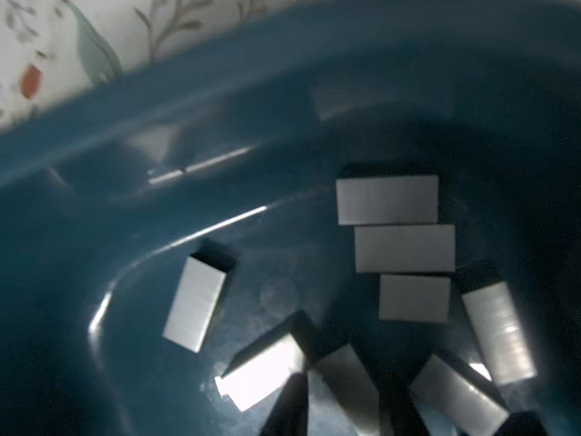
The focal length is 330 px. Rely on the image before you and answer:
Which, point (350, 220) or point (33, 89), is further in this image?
point (33, 89)

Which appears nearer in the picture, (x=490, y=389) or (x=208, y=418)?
(x=490, y=389)

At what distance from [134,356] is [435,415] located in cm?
9.5

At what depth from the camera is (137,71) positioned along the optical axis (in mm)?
108

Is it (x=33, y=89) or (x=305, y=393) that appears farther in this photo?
(x=33, y=89)

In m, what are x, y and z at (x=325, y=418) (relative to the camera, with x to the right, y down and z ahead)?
(0.012, 0.059, 0.108)

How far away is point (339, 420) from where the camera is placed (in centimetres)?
10.7

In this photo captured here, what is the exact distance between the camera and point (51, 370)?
4.41 inches

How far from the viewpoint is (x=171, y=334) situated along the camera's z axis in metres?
0.112

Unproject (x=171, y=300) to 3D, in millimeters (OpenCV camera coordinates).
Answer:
(-35, 23, 112)

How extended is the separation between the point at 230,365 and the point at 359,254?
0.054 m

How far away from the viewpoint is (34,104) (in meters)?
0.120

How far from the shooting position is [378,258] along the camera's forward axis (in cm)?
9.1

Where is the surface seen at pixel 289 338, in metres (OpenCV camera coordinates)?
(0.001, 0.033, 0.101)

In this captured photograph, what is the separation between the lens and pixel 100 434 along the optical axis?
0.391 feet

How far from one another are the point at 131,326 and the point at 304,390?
6.1 cm

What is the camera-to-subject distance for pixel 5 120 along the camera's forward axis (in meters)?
0.123

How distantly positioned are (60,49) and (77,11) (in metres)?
0.012

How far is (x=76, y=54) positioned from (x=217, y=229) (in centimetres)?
6.8

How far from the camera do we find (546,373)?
85mm

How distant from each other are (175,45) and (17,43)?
0.170ft
